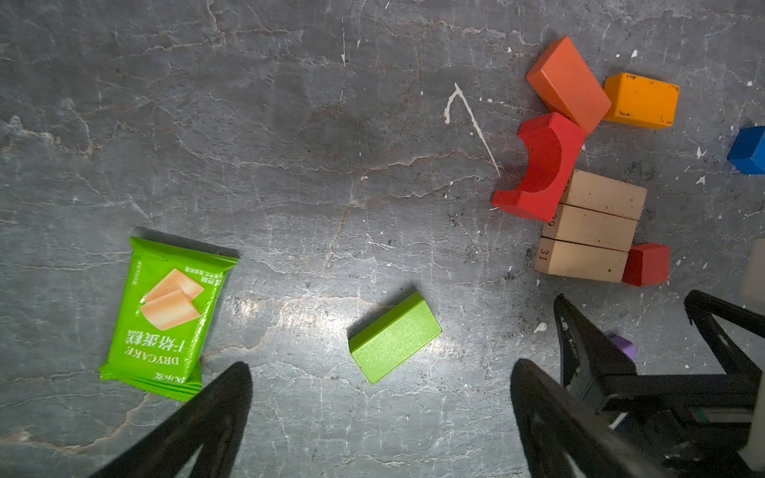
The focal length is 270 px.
Scanning the photo from its right edge to its left, does the centre come after or before the snack wrapper? -> before
If you're looking at the snack wrapper in the image and want to look at the green bar next, which way do you shift your gaze, right or left? -> right
An instruction says 'move ___ from the red arch to reach the green bar' in the camera's view. Which word would make it wrong, left or right? -> right
Starting at the middle of the photo, does the path to the red arch head away from or towards the left border? -> away from
Trimming the picture strip by strip from its bottom, does the red arch survive longer than the green bar? -> yes
